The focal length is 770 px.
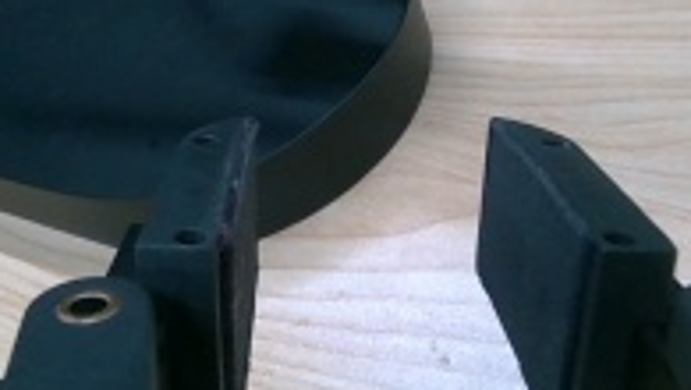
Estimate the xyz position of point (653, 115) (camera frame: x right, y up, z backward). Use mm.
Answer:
(88, 23, -224)

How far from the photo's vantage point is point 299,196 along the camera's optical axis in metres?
0.231

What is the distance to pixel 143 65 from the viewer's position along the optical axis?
0.317 m

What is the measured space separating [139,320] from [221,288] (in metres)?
0.010

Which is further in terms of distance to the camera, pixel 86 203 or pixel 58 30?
pixel 58 30

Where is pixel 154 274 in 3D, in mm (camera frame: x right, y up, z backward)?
(-18, -8, -73)

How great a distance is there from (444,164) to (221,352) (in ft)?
0.549

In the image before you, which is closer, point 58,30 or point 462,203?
point 462,203

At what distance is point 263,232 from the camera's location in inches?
9.32

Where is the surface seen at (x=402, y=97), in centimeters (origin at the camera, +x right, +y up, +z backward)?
(1.7, 3.1, -24.3)

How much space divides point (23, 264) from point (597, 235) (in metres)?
0.234

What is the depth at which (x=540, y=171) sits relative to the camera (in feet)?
0.285

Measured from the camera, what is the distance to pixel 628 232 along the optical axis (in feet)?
0.249

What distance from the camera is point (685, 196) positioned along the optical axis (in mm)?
205

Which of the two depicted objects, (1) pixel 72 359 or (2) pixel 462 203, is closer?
(1) pixel 72 359

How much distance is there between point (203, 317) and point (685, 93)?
193mm

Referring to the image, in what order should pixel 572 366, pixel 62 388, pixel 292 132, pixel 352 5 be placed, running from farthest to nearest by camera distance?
pixel 352 5 > pixel 292 132 > pixel 572 366 > pixel 62 388

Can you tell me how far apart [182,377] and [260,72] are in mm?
223

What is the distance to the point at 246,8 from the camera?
0.319m

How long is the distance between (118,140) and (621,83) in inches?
7.03

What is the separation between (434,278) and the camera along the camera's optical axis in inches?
8.33

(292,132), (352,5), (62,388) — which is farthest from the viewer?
(352,5)

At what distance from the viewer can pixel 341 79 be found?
271 millimetres
